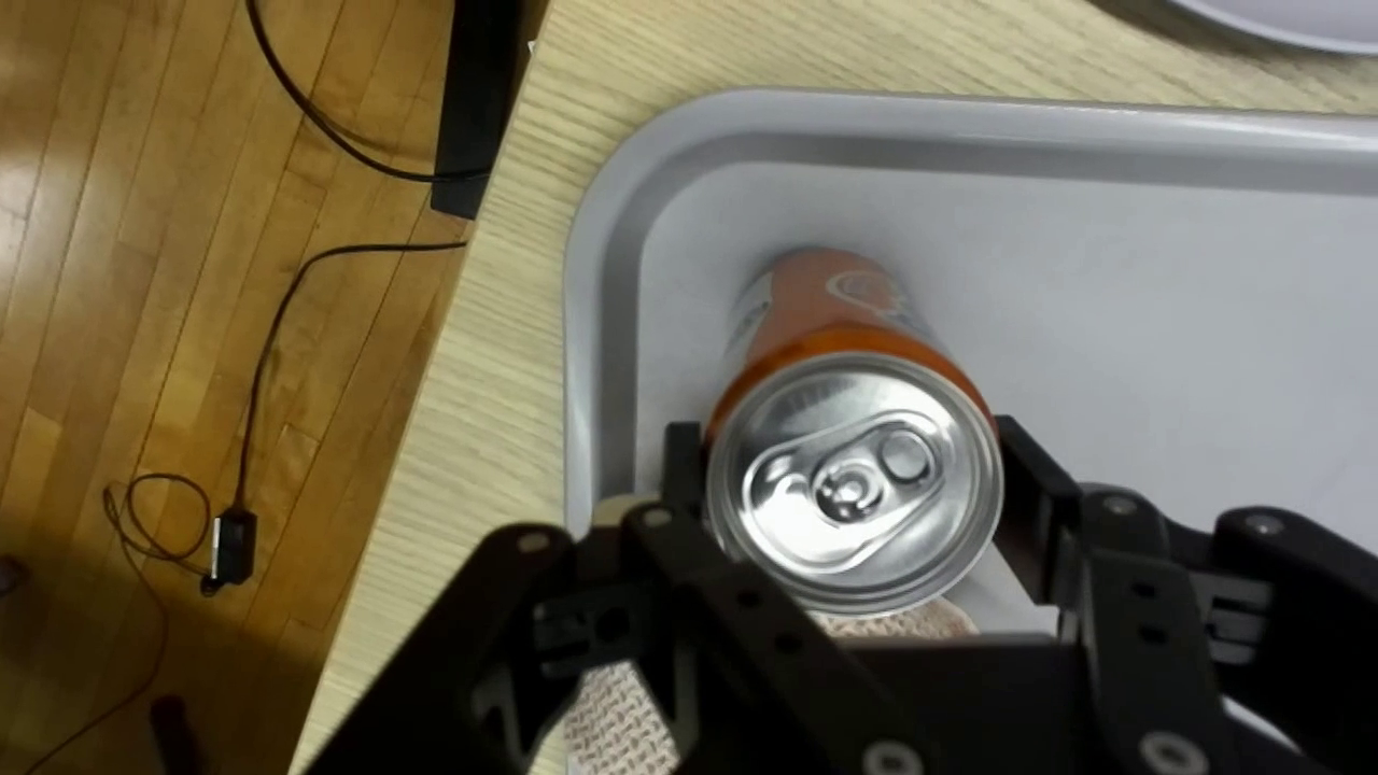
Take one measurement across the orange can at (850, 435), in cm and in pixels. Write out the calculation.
Physical size ≈ 5.3 cm
Opposite edges: (717, 402), (1001, 473)
Size in the image = √((1001 - 717)² + (473 - 402)²) = 293 px
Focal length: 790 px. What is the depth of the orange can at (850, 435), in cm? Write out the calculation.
Depth = focal length × physical size / size in the image = 790 × 5.3 / 293 = 14.3 cm
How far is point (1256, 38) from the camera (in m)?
0.208
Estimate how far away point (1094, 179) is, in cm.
21.9
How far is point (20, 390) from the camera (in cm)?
113.7
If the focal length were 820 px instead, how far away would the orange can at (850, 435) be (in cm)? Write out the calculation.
Depth = focal length × physical size / size in the image = 820 × 5.3 / 293 = 14.8 cm
